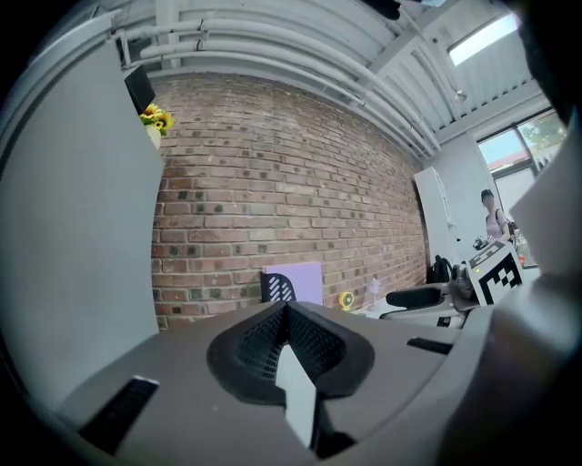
depth to the surface at (411, 202):
126.0 cm.
camera range to the surface at (220, 291):
49.9 cm.
farther object (the surface at (410, 289) | the surface at (201, 118)):
The surface at (201, 118).
